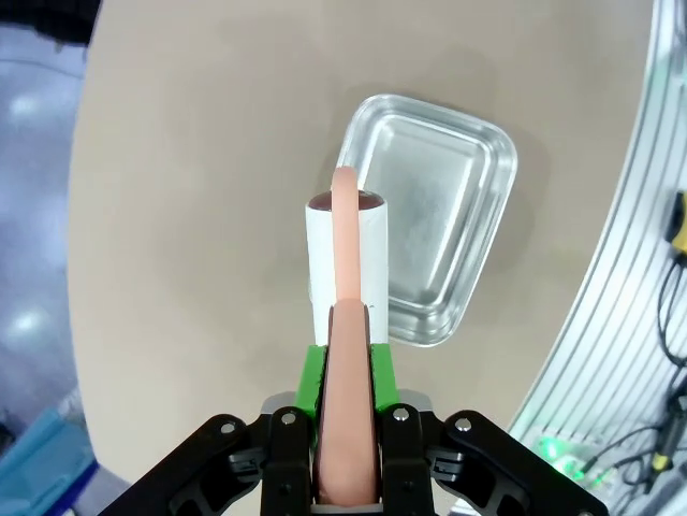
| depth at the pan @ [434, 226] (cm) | 33.9 |
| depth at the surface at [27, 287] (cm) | 162.7 |
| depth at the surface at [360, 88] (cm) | 31.9 |
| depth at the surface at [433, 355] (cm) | 37.7 |
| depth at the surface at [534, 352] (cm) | 35.4 |
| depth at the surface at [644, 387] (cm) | 48.0 |
